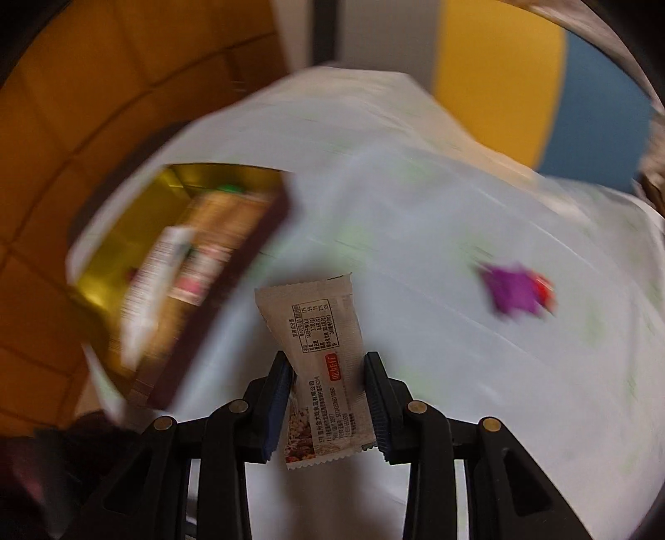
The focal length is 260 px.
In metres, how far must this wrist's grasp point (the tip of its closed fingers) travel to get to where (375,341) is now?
0.09

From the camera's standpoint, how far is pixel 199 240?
0.26m

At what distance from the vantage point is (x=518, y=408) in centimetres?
16.0

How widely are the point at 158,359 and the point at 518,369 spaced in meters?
0.31

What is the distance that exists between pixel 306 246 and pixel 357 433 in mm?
189

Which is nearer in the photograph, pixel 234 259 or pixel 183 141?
pixel 234 259

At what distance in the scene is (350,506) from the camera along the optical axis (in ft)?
0.48

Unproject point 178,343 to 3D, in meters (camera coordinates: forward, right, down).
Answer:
(0.187, -0.126, 0.046)

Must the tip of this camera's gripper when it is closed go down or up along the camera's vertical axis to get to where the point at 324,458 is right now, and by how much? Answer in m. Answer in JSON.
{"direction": "down", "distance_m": 0.040}

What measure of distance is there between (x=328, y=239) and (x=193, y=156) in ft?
1.30

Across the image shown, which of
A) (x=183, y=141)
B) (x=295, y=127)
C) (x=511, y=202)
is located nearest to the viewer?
(x=511, y=202)

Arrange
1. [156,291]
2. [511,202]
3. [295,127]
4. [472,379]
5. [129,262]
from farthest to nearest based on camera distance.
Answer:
[295,127]
[129,262]
[511,202]
[156,291]
[472,379]

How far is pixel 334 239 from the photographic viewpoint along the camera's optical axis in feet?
0.81

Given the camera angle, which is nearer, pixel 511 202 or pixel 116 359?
pixel 116 359

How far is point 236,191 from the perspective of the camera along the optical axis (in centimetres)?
30.0

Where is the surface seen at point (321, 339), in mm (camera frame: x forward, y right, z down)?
(115, -3, 23)

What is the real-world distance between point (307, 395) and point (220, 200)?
274mm

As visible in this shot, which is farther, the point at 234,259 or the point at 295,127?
the point at 295,127

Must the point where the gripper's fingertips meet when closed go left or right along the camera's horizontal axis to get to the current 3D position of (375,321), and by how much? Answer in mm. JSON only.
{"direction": "right", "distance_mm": 41}

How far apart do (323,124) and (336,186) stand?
0.21 m

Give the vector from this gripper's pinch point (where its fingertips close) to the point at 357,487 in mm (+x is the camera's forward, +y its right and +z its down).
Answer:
(25, 23, 118)

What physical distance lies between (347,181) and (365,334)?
0.18 m

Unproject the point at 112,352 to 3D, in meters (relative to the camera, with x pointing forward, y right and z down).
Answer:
(0.193, -0.227, 0.067)

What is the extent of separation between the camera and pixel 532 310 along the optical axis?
0.19 m

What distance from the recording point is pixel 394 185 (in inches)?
10.87

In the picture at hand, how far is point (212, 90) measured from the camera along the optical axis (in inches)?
30.44

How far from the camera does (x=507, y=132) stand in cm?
51.3
